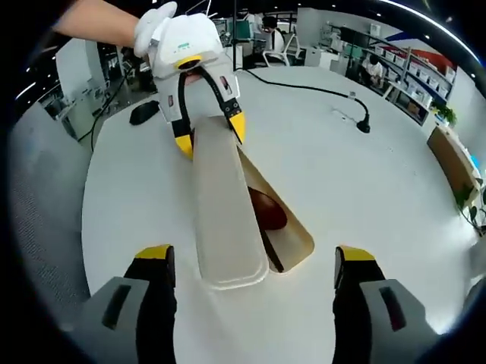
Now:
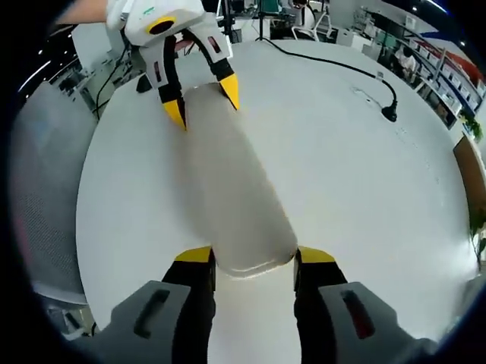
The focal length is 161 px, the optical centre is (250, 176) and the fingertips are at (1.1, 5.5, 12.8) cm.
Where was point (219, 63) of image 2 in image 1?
[229, 102]
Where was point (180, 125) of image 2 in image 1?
[190, 157]
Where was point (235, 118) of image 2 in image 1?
[241, 150]
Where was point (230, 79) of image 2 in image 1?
[238, 117]
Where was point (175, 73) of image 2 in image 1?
[185, 108]
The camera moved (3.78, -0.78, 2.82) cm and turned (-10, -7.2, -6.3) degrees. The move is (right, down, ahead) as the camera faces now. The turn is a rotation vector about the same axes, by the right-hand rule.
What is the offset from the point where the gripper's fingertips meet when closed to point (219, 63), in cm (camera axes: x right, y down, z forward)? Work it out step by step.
Match in image 1: (229, 102)
Lens distortion: too large to triangulate
Depth ≈ 14.6 cm
Right of the camera ≈ -3.5 cm
Down from the camera ≈ -12.9 cm
Offset = (right, down, depth) − fingertips = (-3.5, -12.9, 14.6) − (1.1, 5.5, 12.8) = (-4.6, -18.4, 1.8) cm
Would the fingertips close on that exact spot? no
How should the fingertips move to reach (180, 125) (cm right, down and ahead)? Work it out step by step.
Match in image 1: (190, 157)
Lens distortion: too large to triangulate
Depth ≈ 19.0 cm
Right of the camera ≈ -9.3 cm
Down from the camera ≈ -6.8 cm
Offset = (right, down, depth) − fingertips = (-9.3, -6.8, 19.0) − (1.1, 5.5, 12.8) = (-10.4, -12.3, 6.2) cm
Would the fingertips close on that exact spot? no
